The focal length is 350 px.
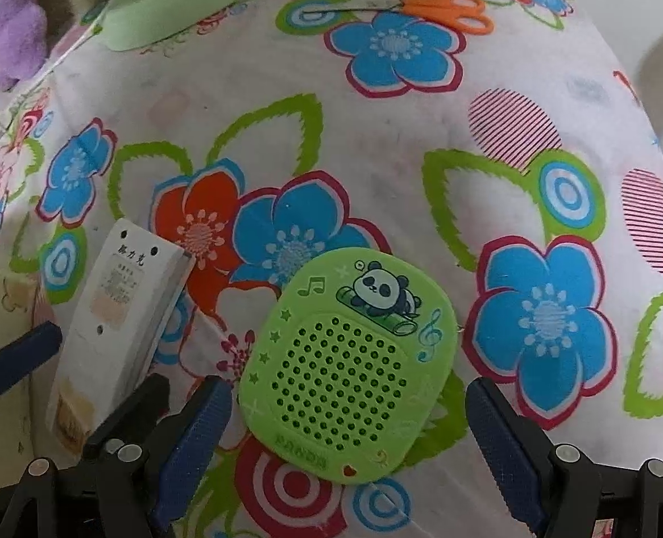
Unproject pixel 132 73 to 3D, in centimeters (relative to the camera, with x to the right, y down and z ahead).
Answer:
(-15.3, -15.1, 20.5)

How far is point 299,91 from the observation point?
6.91 inches

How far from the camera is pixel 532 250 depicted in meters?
0.14

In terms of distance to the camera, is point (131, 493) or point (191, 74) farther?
point (191, 74)

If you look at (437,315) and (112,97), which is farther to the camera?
(112,97)

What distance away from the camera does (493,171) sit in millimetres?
150

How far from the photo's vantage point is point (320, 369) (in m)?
0.13

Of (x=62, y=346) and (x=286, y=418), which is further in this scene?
(x=62, y=346)

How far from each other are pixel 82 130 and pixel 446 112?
24.8cm

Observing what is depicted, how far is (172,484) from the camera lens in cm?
6.6

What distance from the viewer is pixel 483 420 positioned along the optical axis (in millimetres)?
94

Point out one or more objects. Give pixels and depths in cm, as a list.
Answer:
- remote (123, 291): 13.7 cm
- green panda speaker (350, 354): 13.0 cm

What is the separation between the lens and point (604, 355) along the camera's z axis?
12.2cm

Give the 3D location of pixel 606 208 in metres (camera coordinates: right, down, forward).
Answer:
(0.142, -0.034, 0.139)

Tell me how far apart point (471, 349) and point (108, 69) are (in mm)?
329

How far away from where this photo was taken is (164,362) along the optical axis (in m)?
0.15

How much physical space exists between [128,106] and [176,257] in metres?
0.14

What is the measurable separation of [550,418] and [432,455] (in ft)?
0.18
